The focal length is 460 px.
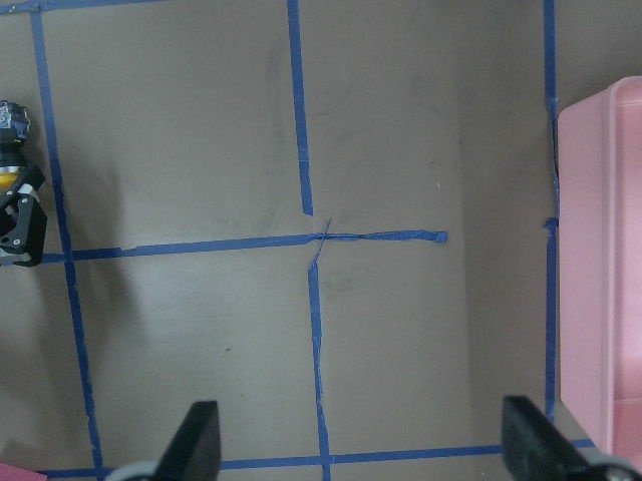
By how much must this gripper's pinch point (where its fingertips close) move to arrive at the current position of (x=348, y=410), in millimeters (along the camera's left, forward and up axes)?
(-12, 328, -122)

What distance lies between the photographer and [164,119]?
0.447m

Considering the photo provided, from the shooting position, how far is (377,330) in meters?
0.474

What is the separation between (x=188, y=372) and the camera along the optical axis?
48.5 centimetres

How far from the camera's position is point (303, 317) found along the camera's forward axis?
47.4 centimetres

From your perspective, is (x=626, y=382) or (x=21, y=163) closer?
(x=21, y=163)

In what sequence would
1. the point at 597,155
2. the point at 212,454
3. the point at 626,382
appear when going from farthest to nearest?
the point at 626,382, the point at 597,155, the point at 212,454

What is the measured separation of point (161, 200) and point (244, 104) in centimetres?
12.5

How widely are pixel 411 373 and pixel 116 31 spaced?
443 millimetres

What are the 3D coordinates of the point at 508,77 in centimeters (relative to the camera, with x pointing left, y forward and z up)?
(-17.1, 43.6, 15.1)

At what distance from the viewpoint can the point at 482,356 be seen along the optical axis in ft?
1.562

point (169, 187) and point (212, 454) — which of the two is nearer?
point (212, 454)

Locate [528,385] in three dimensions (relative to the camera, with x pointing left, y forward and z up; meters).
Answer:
(-0.208, 0.479, -0.153)

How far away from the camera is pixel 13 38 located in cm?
43.7

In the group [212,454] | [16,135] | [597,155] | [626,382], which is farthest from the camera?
[626,382]

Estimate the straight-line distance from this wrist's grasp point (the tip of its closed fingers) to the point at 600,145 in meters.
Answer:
0.318

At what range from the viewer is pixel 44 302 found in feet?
1.566

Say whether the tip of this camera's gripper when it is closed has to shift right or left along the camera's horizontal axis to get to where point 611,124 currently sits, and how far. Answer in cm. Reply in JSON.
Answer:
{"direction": "right", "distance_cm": 20.2}

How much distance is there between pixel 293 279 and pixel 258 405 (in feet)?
0.465

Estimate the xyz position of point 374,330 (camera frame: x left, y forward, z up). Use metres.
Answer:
(-0.049, 0.474, -0.095)

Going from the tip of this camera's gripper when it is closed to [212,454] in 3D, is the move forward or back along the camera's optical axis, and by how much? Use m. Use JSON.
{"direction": "back", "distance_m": 0.025}

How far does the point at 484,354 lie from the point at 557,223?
15.0 centimetres

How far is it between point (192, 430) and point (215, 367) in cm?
37.7

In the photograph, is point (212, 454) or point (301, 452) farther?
point (301, 452)

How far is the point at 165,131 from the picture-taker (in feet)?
1.472

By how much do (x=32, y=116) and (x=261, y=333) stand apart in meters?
0.308

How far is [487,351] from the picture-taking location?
0.475m
